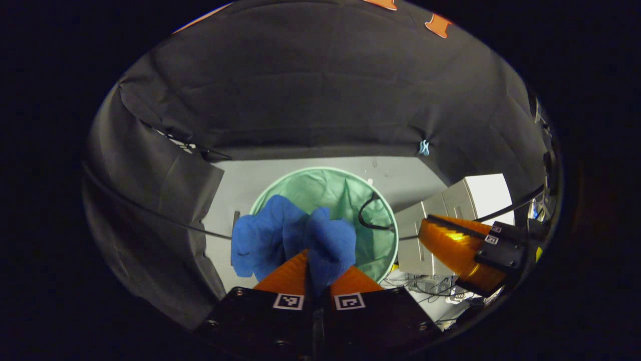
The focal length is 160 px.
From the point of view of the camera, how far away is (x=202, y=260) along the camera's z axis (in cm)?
57.6

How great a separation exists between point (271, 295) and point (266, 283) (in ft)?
0.076

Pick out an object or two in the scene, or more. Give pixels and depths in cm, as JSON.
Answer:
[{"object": "green hamper", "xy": [386, 250], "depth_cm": 37.2}]

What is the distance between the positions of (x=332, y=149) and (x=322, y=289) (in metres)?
0.863

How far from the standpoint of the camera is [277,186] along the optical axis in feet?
1.209

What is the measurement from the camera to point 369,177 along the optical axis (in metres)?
0.976

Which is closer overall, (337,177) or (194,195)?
(337,177)

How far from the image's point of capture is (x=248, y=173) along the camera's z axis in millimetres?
860

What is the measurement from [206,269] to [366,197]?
89.2 cm

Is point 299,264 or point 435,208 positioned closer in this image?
point 299,264

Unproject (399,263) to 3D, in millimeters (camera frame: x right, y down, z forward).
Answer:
(400, 467, 645)

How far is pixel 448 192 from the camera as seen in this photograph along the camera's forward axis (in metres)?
0.423

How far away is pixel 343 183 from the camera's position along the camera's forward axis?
453mm

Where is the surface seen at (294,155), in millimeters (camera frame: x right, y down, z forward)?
(-150, -177, 906)

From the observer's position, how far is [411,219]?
621 millimetres

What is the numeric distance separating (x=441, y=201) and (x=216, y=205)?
105.0 cm

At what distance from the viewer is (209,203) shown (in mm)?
717

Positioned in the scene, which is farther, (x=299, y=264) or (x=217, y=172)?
(x=217, y=172)
